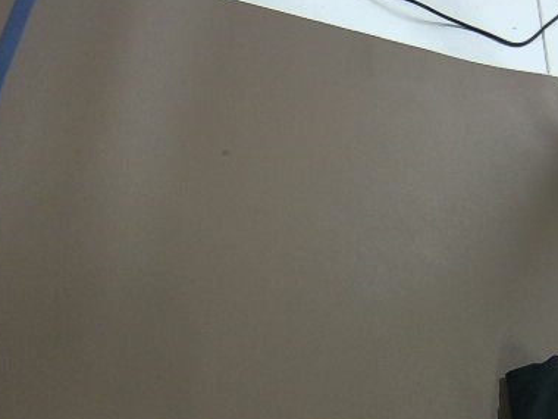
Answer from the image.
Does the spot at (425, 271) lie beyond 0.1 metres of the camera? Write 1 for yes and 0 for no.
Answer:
1
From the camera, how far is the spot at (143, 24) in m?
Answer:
0.413
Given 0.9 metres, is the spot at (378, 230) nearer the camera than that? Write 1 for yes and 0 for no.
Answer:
1
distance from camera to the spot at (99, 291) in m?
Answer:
0.322
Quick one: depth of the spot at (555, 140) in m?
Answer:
0.435
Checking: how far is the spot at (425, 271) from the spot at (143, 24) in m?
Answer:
0.215
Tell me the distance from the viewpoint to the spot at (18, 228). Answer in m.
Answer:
0.331
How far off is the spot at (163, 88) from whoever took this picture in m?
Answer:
0.391
